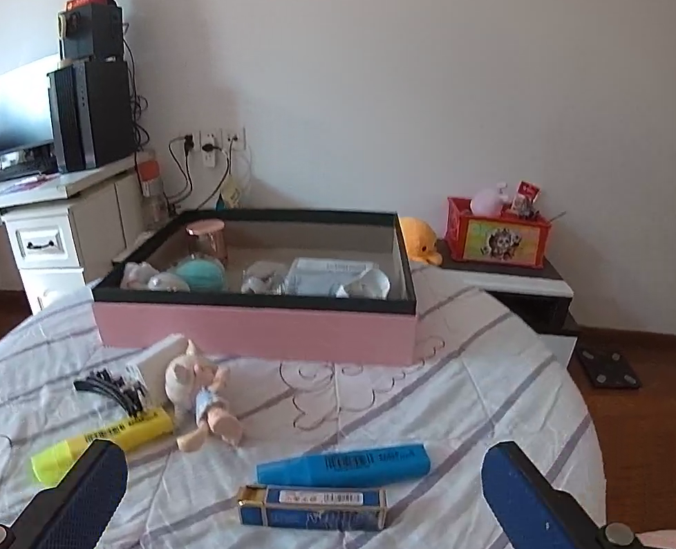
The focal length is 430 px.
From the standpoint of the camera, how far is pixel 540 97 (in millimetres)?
1342

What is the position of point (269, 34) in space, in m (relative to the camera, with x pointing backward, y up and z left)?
(-1.329, 0.861, 0.219)

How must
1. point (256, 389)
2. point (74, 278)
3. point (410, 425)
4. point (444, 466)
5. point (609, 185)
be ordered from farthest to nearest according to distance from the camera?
point (609, 185), point (74, 278), point (256, 389), point (410, 425), point (444, 466)

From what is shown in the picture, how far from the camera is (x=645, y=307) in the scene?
1.62 m

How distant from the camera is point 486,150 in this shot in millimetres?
1442

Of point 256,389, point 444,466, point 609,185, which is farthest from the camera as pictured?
point 609,185

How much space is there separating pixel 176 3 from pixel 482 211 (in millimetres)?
1333

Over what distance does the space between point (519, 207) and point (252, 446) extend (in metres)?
1.39

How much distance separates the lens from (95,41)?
1.10 metres

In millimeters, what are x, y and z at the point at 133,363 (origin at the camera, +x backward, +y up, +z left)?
(-278, -62, 148)

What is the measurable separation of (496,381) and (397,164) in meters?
1.27

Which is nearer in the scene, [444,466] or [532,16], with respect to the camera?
[444,466]

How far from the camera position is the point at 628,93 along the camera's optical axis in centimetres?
127.7

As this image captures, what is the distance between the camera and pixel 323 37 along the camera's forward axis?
132.7 cm

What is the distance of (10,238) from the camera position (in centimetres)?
108.2

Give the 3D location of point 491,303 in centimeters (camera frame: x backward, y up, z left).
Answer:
(-44.4, -2.8, -16.8)

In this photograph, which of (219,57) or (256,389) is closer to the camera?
(256,389)

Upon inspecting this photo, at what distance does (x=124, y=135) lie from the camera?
4.457ft

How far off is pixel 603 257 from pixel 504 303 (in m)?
0.69

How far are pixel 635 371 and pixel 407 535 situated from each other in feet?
5.99

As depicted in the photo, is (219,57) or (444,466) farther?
(219,57)

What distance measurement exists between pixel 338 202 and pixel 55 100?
1.07 metres

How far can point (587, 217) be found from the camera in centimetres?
149.7
